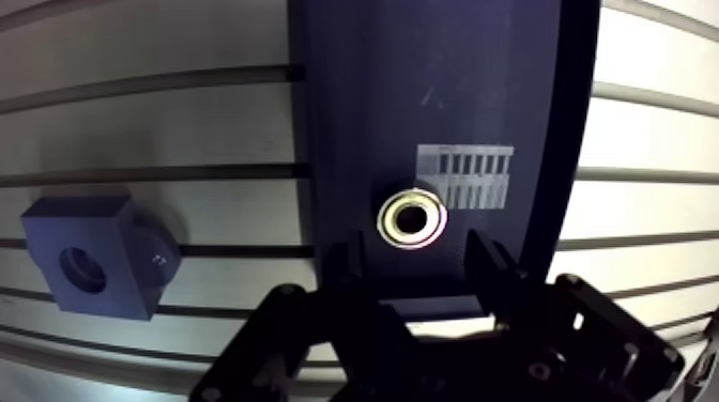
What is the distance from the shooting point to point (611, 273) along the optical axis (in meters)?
0.244

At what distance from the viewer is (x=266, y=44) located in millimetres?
174

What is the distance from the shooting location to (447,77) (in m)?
0.177

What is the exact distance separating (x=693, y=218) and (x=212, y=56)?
1.100 feet

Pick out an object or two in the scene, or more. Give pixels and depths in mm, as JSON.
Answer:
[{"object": "striped label", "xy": [473, 176], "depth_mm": 201}, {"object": "dark blue tray", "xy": [449, 84], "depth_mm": 179}]

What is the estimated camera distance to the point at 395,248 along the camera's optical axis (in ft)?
0.727

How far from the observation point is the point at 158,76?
18.4 centimetres

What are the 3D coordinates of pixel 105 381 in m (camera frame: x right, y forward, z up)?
(-0.201, 0.281, -0.149)

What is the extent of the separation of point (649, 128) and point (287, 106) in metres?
0.209

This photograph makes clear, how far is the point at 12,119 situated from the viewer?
184 millimetres

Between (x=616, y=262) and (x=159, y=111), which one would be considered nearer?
(x=159, y=111)

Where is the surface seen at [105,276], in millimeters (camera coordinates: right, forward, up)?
(-139, 209, -42)

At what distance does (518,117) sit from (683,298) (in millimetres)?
262

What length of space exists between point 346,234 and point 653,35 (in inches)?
8.20

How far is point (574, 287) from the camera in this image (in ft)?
0.402

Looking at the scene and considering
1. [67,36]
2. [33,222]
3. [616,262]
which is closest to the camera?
[67,36]

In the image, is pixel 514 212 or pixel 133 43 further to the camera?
pixel 514 212

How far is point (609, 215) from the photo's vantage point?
22.1 cm
